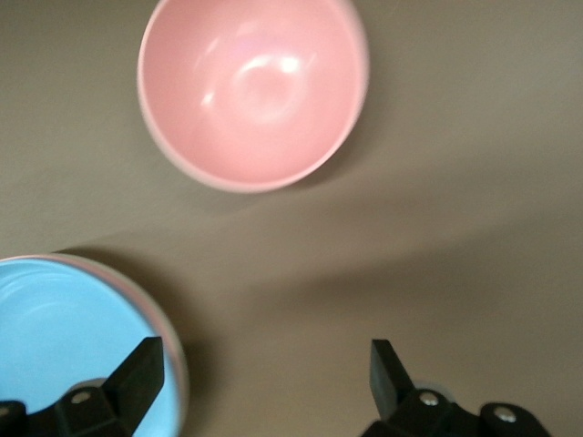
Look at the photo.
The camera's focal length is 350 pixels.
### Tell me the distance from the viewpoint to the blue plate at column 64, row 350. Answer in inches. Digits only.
11.3

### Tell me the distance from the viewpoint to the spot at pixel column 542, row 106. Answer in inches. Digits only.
9.9

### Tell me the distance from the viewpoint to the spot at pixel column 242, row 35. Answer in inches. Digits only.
9.7

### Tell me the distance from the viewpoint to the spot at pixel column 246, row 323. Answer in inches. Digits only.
11.1

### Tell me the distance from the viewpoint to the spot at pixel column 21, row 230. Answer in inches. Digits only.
11.2

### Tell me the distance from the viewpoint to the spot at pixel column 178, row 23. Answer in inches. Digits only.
8.9

